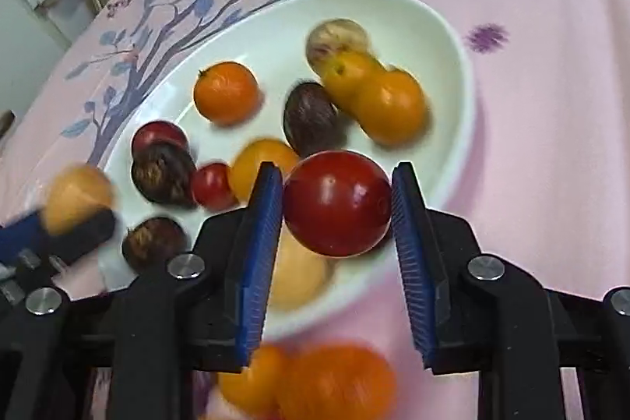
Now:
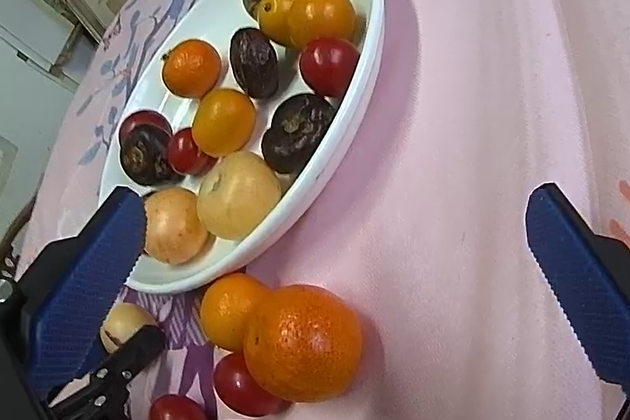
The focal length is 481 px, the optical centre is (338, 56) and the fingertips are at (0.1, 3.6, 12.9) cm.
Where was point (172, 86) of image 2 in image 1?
[203, 106]
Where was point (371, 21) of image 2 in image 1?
[459, 131]
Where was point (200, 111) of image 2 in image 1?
[243, 153]
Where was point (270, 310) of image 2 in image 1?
[308, 366]
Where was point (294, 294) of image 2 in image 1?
[337, 351]
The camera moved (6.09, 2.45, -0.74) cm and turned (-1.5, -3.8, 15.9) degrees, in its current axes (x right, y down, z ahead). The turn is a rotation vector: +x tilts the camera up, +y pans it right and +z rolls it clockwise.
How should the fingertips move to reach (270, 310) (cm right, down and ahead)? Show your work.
In image 1: (308, 366)
Lens distortion: too large to triangulate
Depth ~ 15.3 cm
Right of the camera ~ -2.4 cm
Down from the camera ~ 9.1 cm
From the fingertips = (right, down, depth) - fingertips = (-2.4, 9.1, 15.3) - (0.1, 3.6, 12.9) = (-2.5, 5.5, 2.4) cm
Between the fingers? no
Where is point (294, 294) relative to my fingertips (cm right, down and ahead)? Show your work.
In image 1: (337, 351)
Lens distortion: too large to triangulate
Depth ~ 15.5 cm
Right of the camera ~ -1.5 cm
Down from the camera ~ 8.4 cm
From the fingertips = (right, down, depth) - fingertips = (-1.5, 8.4, 15.5) - (0.1, 3.6, 12.9) = (-1.6, 4.8, 2.6) cm
Between the fingers? no
